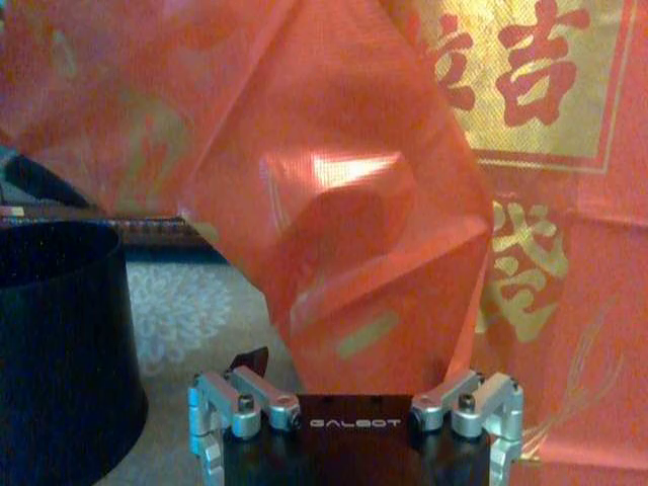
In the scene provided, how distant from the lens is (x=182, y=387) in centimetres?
62.2

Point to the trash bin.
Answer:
[61, 343]

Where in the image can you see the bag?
(344,203)
